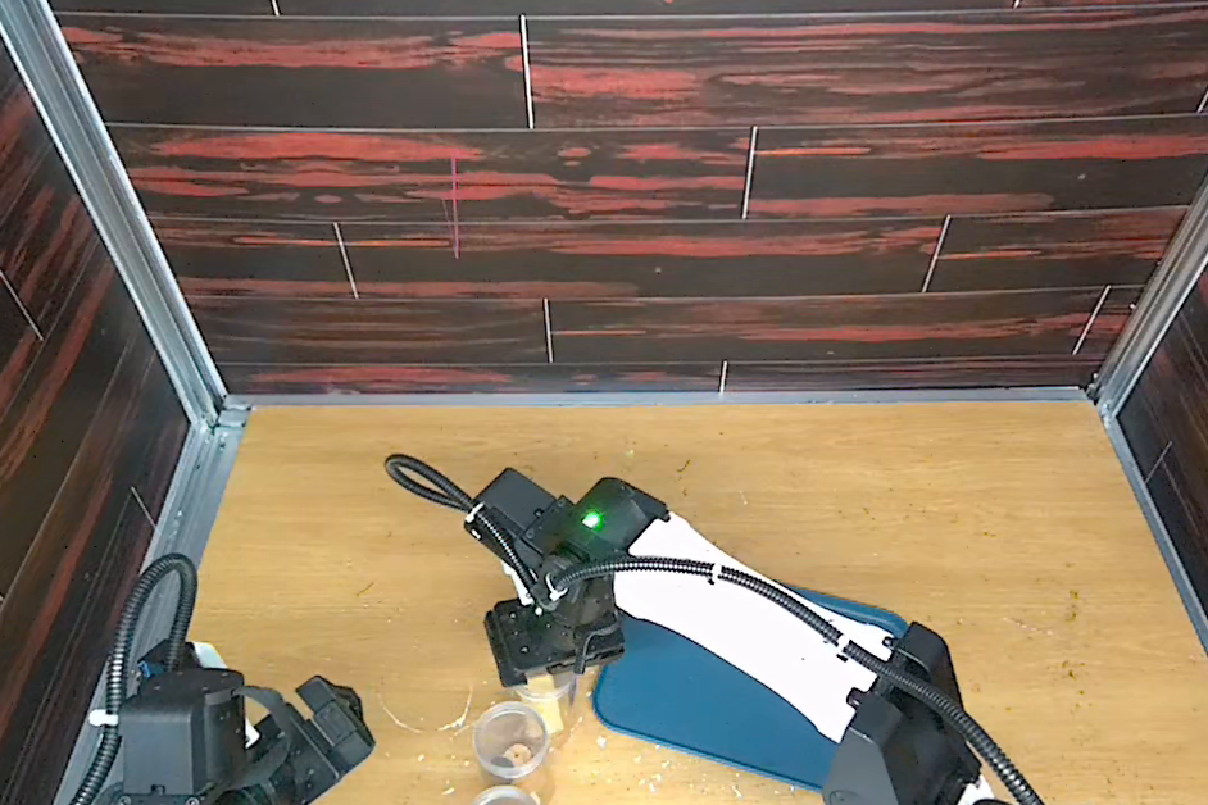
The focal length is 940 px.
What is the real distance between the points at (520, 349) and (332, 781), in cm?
67.7
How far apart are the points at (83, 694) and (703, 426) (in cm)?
76.9
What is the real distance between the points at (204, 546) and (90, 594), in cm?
12.7
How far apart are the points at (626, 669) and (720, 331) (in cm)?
44.0
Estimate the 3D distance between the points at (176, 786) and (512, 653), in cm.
30.8
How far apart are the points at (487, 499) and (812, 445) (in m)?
0.586
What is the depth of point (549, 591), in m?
0.639
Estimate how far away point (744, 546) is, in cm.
107.6
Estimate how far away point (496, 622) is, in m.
0.784
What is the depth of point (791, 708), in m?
0.606
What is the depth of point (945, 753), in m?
0.606
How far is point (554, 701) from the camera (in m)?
0.887
